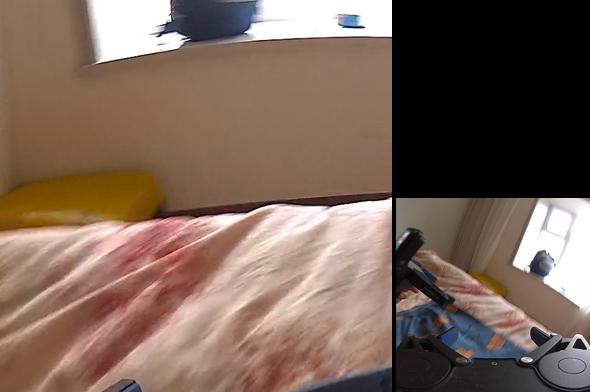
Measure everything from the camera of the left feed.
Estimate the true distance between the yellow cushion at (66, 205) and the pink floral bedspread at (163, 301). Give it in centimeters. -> about 109.4 centimeters
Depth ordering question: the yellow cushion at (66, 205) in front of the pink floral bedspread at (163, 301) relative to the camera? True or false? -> false
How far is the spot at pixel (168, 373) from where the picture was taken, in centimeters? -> about 32.0 centimeters
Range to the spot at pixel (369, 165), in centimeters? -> about 159.5 centimeters
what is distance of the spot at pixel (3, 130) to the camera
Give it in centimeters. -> about 159.6 centimeters
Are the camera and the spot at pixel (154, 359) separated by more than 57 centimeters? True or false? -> false
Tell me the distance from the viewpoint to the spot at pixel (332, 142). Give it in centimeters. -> about 157.6 centimeters
